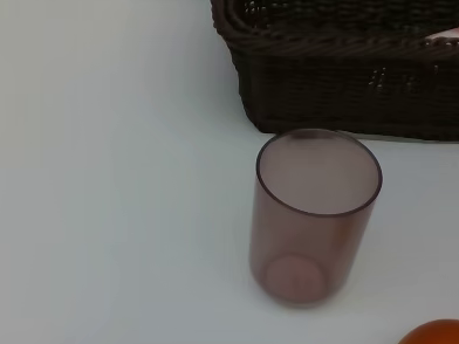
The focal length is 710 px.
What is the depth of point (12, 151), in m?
0.54
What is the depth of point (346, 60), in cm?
47.8
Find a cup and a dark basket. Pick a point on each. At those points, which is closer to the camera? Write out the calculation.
Cup: at (320, 178), depth: about 43.5 cm
Dark basket: at (324, 25), depth: about 64.9 cm
Comparison: 43.5 < 64.9
Answer: cup
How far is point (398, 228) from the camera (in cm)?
50.7
